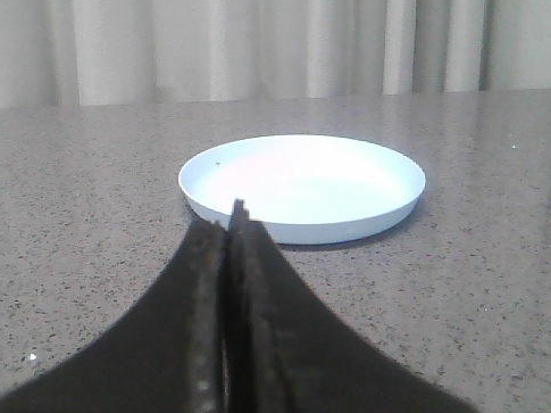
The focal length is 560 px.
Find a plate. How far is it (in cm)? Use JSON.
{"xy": [302, 183], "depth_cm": 45.6}
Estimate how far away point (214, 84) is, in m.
0.75
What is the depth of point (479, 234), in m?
0.36
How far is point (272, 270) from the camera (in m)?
0.10
